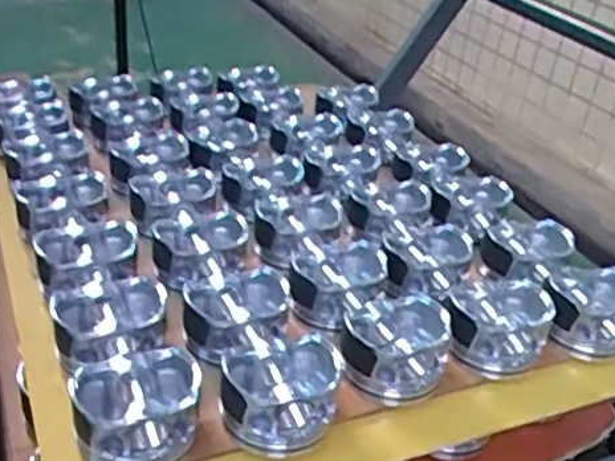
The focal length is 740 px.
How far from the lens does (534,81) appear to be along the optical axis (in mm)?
2537

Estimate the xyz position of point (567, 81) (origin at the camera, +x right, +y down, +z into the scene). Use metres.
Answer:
(0.847, -0.485, 2.430)

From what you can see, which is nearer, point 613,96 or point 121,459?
point 121,459

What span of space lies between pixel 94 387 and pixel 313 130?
0.461 metres

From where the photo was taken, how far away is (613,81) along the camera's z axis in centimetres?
227.1

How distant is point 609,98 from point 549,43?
263 millimetres

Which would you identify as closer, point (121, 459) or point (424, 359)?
point (121, 459)

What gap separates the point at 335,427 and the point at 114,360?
0.161 m

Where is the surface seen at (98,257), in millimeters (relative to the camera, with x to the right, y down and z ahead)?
(-168, 22, 597)

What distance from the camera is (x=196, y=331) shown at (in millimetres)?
547

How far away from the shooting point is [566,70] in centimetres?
241.1

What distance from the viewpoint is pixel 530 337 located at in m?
0.585

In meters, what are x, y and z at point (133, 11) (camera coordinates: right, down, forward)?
(-0.522, -0.656, 2.216)

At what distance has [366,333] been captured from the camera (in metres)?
0.561

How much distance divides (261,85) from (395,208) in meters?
0.322

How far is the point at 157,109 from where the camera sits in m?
0.832

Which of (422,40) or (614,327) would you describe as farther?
(422,40)

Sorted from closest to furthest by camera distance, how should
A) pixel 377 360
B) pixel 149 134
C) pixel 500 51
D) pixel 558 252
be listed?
pixel 377 360 < pixel 558 252 < pixel 149 134 < pixel 500 51

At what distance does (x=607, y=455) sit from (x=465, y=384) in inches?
5.82

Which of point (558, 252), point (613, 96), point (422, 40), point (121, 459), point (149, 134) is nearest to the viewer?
point (121, 459)

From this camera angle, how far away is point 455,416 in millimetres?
552

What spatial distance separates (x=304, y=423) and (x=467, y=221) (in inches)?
12.63

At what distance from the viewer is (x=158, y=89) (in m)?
0.920
